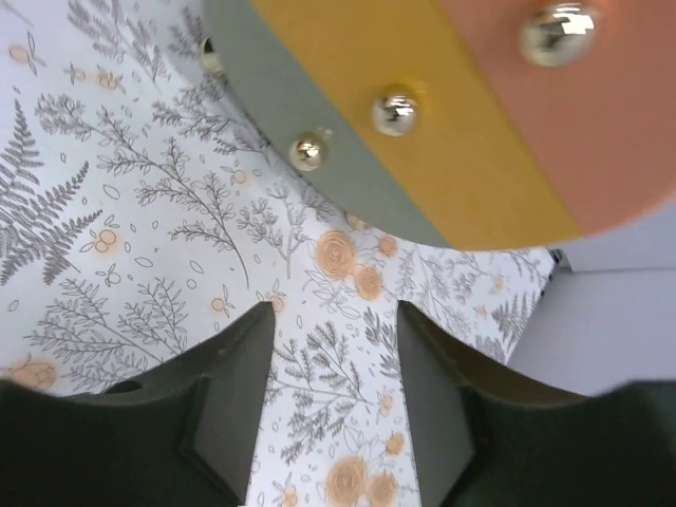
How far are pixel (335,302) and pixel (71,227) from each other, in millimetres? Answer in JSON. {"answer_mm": 186}
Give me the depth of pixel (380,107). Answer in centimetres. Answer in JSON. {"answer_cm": 18.2}
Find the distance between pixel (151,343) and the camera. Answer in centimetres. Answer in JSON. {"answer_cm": 25.2}
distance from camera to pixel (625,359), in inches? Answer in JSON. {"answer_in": 16.6}
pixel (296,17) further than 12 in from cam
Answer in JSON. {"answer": false}
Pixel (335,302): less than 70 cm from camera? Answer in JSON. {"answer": true}
